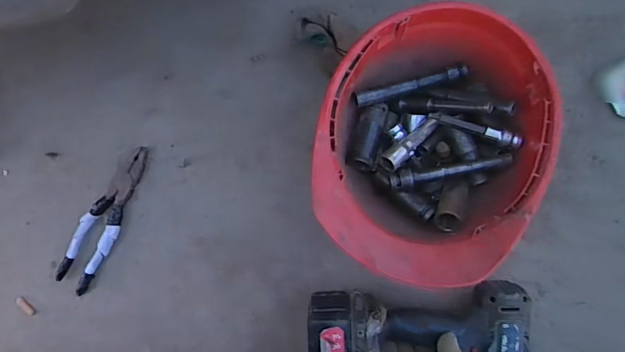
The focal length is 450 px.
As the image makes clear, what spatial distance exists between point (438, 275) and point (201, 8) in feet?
1.456

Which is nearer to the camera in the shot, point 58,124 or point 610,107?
point 610,107

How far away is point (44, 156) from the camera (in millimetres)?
607

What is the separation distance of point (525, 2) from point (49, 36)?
0.609 m

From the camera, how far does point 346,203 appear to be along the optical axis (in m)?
0.417

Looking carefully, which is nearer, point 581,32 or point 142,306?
point 581,32

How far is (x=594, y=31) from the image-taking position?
1.703 feet

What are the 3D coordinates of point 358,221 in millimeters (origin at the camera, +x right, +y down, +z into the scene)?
(42, 41, 410)

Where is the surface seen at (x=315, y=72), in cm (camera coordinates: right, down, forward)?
(0.4, -12.8, 56.0)

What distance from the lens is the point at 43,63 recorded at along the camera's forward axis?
0.604 meters

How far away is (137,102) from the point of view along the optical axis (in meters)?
0.601

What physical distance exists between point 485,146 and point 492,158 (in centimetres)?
1.8

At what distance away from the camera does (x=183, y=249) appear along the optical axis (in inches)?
23.13

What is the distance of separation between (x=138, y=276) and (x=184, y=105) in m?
0.231

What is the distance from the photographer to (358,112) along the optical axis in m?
0.511

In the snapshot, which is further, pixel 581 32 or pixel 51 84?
pixel 51 84

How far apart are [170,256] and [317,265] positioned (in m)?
0.193

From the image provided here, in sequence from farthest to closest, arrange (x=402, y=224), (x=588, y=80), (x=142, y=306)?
(x=142, y=306)
(x=588, y=80)
(x=402, y=224)

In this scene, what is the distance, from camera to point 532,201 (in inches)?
16.31

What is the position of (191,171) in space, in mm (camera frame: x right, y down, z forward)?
(-158, -6, 591)

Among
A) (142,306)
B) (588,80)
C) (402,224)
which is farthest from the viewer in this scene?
(142,306)

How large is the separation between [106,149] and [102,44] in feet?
0.458

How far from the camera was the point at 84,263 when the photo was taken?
0.589 metres
